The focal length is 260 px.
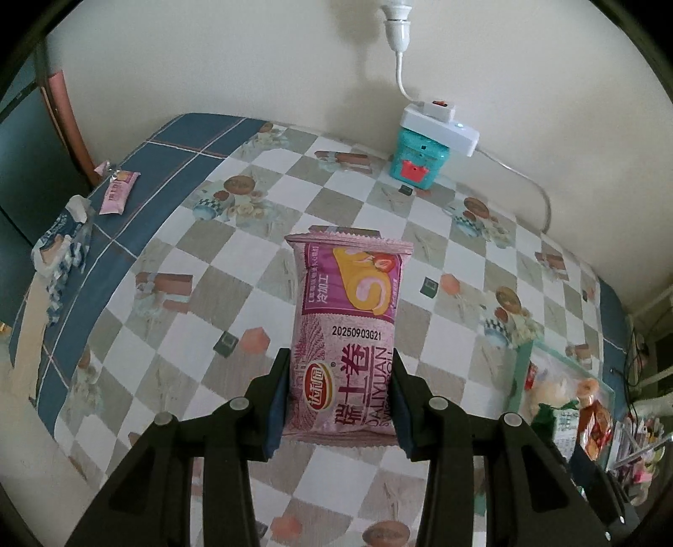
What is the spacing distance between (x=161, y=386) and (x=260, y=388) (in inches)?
8.52

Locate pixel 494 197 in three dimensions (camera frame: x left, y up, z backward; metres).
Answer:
(-0.298, 0.172, -0.399)

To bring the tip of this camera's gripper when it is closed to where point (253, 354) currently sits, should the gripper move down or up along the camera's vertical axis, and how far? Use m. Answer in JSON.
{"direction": "down", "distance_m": 0.031}

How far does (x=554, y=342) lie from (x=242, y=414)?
1.409 ft

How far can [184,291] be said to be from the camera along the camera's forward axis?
0.874ft

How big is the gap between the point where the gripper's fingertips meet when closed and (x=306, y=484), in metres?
0.167

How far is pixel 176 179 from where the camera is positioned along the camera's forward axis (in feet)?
1.133

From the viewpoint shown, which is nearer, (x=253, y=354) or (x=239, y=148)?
(x=253, y=354)

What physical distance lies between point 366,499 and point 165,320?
0.945ft

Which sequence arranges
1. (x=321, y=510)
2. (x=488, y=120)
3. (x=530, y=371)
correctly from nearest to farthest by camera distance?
(x=321, y=510) < (x=530, y=371) < (x=488, y=120)

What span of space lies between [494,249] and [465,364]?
0.654 feet

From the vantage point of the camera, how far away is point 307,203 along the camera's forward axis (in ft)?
1.122

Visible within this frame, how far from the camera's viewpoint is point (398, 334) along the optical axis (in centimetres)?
27.4

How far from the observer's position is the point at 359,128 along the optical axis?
399mm

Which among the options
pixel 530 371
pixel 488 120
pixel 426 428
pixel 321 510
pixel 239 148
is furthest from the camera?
pixel 239 148

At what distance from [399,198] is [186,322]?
33.6cm

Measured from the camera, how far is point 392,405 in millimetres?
92

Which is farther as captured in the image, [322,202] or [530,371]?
[322,202]

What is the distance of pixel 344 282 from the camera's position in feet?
0.332

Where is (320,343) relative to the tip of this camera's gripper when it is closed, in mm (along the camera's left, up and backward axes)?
(5, 15, 36)

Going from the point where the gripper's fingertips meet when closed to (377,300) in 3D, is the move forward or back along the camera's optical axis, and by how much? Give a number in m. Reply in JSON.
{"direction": "back", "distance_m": 0.030}

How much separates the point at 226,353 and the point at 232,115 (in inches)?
20.07

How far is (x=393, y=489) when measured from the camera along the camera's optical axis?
198mm

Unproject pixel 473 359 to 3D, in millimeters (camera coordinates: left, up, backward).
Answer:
(-164, -84, -269)

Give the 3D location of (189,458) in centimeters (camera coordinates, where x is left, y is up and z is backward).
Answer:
(4.8, -5.5, -6.1)

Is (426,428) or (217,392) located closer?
(426,428)

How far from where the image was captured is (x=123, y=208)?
0.979 feet
